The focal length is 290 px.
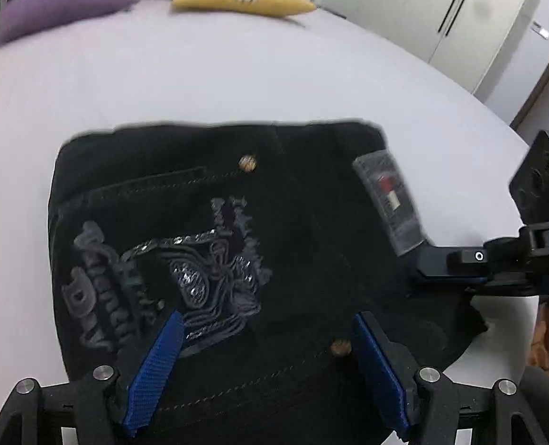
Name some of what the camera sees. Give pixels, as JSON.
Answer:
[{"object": "brass rivet", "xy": [340, 347]}, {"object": "grey label", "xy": [391, 201]}, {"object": "white bed", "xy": [37, 85]}]

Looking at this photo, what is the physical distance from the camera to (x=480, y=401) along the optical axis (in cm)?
5.9

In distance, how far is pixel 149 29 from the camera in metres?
0.52

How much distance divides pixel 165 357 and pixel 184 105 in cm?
30.5

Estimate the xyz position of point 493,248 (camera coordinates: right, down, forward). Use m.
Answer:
(0.152, 0.015, 0.159)

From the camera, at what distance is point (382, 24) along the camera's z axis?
1898mm

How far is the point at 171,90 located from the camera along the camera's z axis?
0.34 metres

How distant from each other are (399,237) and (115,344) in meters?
0.17

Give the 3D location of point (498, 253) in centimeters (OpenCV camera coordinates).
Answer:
(15.4, 1.9, 15.6)

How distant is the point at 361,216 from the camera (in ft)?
0.59

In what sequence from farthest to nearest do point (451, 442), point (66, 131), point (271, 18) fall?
1. point (271, 18)
2. point (66, 131)
3. point (451, 442)

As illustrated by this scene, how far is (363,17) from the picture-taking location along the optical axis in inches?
78.94

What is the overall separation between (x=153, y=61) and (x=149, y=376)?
47.7 cm

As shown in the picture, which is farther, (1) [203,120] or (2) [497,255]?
(1) [203,120]

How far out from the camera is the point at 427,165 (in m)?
0.35

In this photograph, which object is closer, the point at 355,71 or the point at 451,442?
the point at 451,442

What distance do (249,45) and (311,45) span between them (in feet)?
0.72

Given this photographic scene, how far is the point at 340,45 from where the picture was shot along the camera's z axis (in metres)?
0.76
